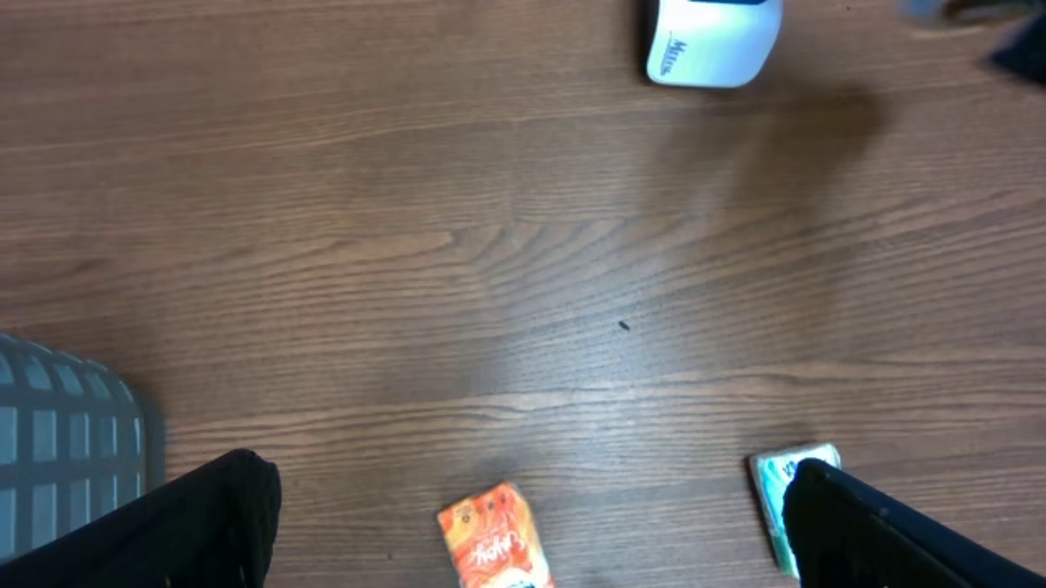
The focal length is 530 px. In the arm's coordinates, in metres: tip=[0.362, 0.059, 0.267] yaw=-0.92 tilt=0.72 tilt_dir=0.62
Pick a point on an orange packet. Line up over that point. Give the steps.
Orange packet: at (487, 523)
Where the gripper would land: (511, 450)
Error right in the picture ~ -0.014 m
Error up in the picture ~ -0.043 m
Picture right, in the arm's axes = (cos(yaw), sin(yaw)) = (cos(-0.92), sin(-0.92)) = (0.606, -0.796)
Picture up, in the arm's axes = (-sin(yaw), cos(yaw)) = (0.796, 0.606)
Move = error right * picture right + error up * picture up = -0.014 * (0.606, -0.796) + (-0.043) * (0.796, 0.606) = (-0.043, -0.015) m
Goal = tip + move = (0.362, 0.059) + (-0.043, -0.015) = (0.319, 0.044) m
Length of the move = sqrt((-0.043)**2 + (-0.015)**2) = 0.046 m
Already lined up (within 0.02 m)? 0.046 >= 0.02, so no
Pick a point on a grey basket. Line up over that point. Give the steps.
Grey basket: at (77, 443)
Where the gripper would land: (511, 450)
Error right in the picture ~ -0.211 m
Error up in the picture ~ 0.002 m
Picture right, in the arm's axes = (cos(yaw), sin(yaw)) = (cos(-0.92), sin(-0.92)) = (0.606, -0.796)
Picture up, in the arm's axes = (-sin(yaw), cos(yaw)) = (0.796, 0.606)
Move = error right * picture right + error up * picture up = -0.211 * (0.606, -0.796) + 0.002 * (0.796, 0.606) = (-0.126, 0.169) m
Goal = tip + move = (0.362, 0.059) + (-0.126, 0.169) = (0.236, 0.228) m
Length of the move = sqrt((-0.126)**2 + 0.169**2) = 0.211 m
Already lined up (within 0.02 m)? 0.211 >= 0.02, so no
